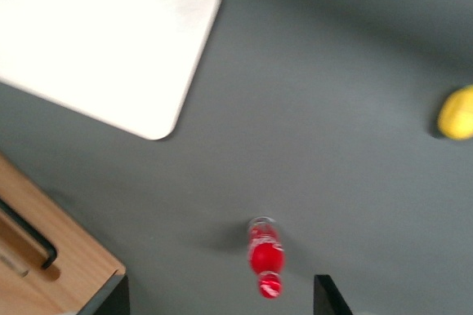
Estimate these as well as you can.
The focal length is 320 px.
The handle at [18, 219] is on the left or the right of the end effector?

Hmm, left.

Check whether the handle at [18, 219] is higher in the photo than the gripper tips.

Yes.

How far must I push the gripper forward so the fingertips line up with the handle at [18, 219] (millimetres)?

The handle at [18, 219] is 281 millimetres ahead.

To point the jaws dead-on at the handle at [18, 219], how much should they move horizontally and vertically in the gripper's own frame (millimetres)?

Move the gripper 302 millimetres to the left and 49 millimetres down.

